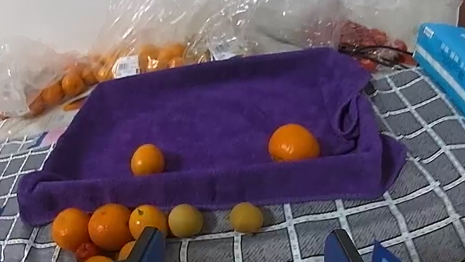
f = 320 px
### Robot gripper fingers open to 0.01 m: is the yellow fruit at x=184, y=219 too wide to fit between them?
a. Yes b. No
a.

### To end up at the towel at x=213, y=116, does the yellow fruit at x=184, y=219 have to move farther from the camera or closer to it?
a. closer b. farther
b.

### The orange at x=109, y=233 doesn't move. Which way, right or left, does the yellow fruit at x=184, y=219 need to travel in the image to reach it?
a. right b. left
b.

